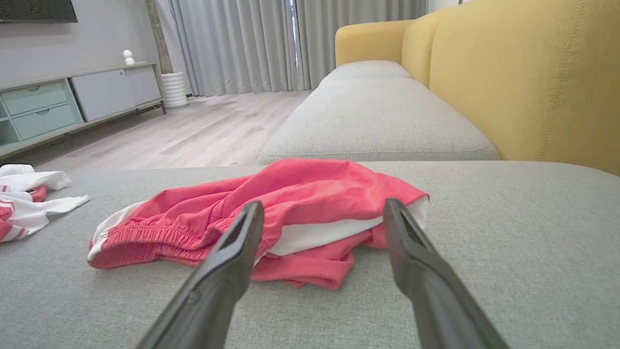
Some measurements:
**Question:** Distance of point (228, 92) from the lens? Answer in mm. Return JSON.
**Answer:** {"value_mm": 3914}

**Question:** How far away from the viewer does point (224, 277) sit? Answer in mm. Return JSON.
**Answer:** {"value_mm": 76}

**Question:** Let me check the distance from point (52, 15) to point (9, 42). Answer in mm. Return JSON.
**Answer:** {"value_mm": 367}

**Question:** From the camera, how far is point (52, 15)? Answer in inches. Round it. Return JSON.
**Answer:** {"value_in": 86}

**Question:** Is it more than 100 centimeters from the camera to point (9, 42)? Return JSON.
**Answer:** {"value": true}

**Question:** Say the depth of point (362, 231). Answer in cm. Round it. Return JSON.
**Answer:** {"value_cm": 24}

